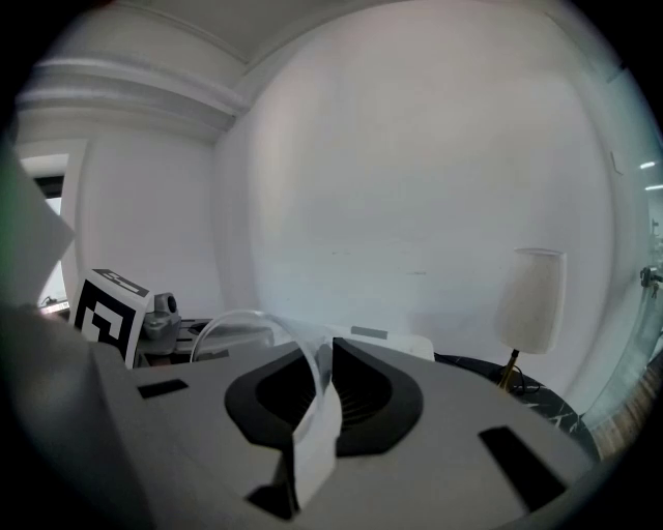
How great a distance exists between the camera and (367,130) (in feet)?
1.414

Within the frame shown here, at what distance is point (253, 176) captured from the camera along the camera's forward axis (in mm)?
712

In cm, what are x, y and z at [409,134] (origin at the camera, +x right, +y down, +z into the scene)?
(23.9, -39.8, 37.5)

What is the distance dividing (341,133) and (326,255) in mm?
457

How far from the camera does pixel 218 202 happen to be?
36.45 inches

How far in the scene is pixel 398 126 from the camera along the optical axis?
384 millimetres

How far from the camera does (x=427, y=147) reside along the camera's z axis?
14.27 inches

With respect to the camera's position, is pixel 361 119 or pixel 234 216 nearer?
pixel 361 119

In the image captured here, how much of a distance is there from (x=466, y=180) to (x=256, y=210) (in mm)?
864

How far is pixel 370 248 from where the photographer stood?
1.640 ft

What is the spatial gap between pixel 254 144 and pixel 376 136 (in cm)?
66.5

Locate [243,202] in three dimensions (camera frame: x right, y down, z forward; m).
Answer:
(-0.492, -0.334, 0.774)

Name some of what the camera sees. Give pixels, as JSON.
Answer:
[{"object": "clear plastic cup", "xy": [249, 317]}, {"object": "lamp", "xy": [531, 301]}]

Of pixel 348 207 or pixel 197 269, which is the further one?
pixel 197 269

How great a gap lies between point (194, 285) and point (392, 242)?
129.2cm

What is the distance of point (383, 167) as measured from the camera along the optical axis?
1.427 feet

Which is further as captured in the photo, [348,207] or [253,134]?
[253,134]

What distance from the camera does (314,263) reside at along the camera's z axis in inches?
24.08
